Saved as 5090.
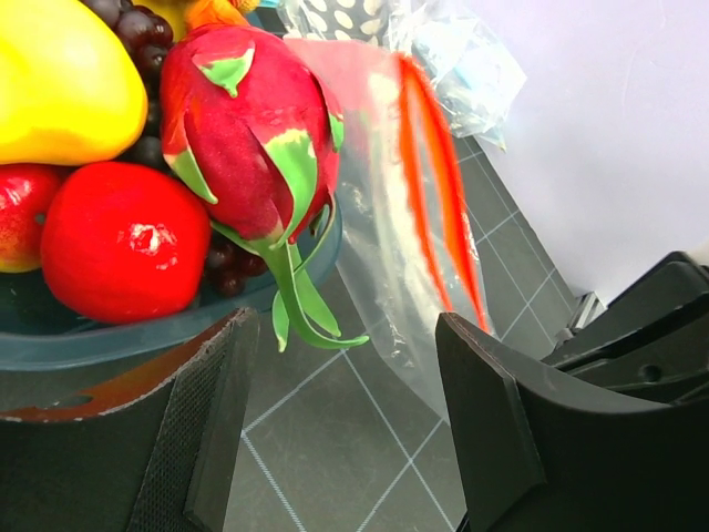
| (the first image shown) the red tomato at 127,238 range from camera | 7.3 inches |
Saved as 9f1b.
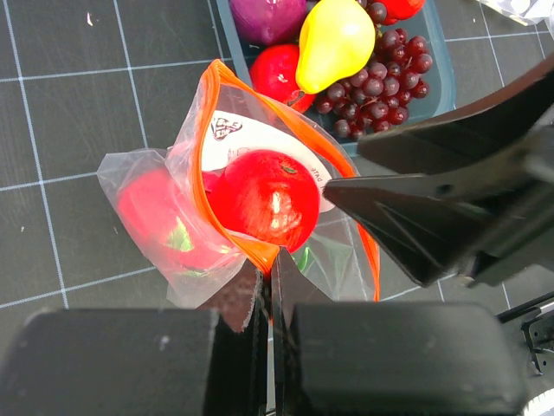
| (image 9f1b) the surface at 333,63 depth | 11.9 inches |
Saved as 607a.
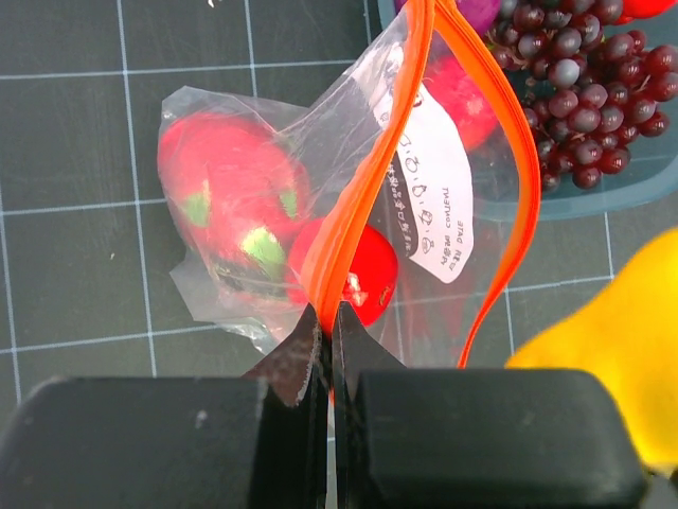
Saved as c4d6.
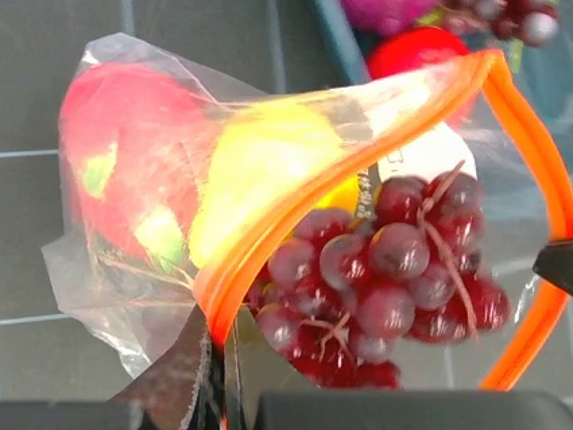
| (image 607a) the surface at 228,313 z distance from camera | 13.2 inches |
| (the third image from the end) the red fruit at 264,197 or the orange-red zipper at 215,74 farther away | the red fruit |
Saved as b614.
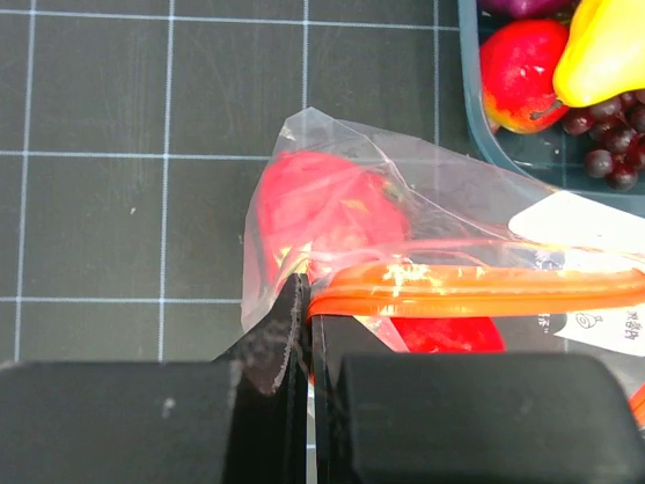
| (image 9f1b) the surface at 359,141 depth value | 8.7 inches |
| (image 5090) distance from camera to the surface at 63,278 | 7.4 inches |
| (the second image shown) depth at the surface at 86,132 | 13.7 inches |
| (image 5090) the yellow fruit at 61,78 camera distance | 6.7 inches |
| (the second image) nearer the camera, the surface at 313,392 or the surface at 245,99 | the surface at 313,392 |
